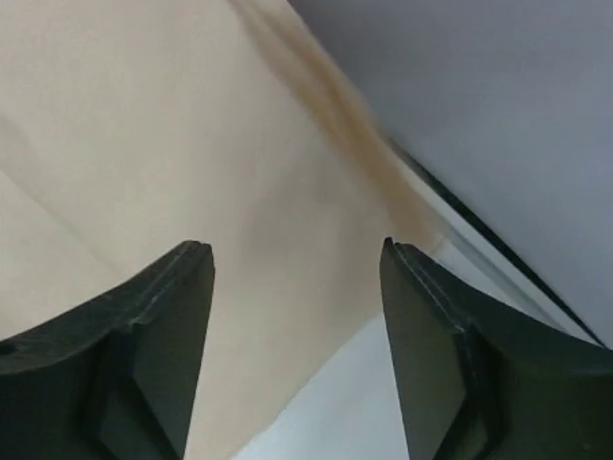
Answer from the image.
### Tell me whether the cloth near <67, 100> is left or right of the end effector.
A) right
B) left
B

### What's the z-distance of the cloth near <67, 100> from the camera?
A) 63.2 cm
B) 30.3 cm
B

